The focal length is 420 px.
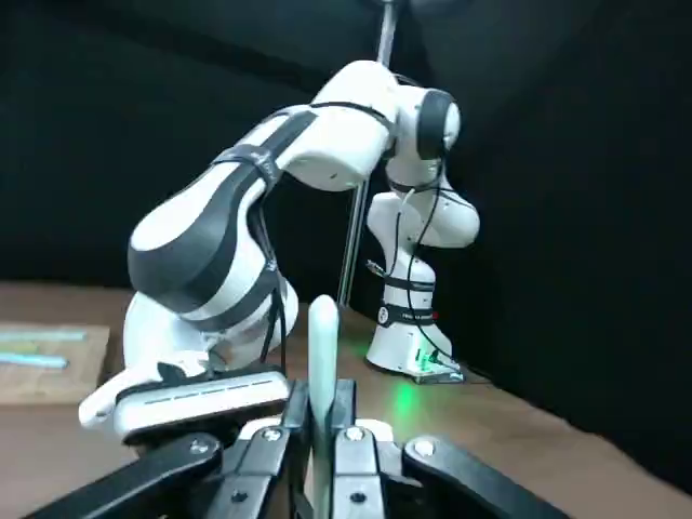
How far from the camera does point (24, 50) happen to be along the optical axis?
1.07 m

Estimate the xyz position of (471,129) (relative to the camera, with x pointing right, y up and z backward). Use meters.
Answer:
(0.314, 0.345, -1.059)

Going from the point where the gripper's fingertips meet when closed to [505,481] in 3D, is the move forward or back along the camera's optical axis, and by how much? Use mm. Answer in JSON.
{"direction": "back", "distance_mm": 66}

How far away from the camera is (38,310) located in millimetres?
912

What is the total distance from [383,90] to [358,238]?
1000 mm

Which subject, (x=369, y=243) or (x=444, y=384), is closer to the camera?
(x=444, y=384)

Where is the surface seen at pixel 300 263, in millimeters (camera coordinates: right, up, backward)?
(-169, 8, -1487)

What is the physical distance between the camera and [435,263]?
1.07 metres

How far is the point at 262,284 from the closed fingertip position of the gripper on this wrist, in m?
0.28

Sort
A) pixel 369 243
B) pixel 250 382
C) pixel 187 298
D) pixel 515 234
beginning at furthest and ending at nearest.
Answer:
pixel 369 243
pixel 515 234
pixel 187 298
pixel 250 382

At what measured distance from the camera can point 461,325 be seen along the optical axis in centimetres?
101.6

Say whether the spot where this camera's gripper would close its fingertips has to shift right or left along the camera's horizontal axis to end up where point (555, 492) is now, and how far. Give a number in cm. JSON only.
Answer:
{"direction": "right", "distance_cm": 26.9}

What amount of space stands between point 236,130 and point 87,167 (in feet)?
1.40

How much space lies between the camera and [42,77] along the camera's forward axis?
109.0 centimetres

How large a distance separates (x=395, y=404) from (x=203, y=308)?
44.6cm

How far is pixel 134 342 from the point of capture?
420mm

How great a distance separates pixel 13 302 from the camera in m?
0.95

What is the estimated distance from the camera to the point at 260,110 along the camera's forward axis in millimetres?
1310

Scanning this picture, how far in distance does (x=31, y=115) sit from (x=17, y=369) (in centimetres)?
80.9

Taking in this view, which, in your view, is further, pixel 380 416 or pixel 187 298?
pixel 380 416

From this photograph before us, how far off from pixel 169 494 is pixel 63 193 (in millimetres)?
1306

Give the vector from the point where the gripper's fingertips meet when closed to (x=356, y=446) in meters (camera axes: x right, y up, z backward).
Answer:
(0.010, 0.006, 0.052)

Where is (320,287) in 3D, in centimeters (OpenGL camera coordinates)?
(-9.9, -7.9, -153.3)

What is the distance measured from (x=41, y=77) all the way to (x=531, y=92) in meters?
1.22

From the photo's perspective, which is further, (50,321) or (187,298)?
(50,321)

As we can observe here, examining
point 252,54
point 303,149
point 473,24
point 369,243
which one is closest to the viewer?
point 303,149

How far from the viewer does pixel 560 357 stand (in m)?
0.78
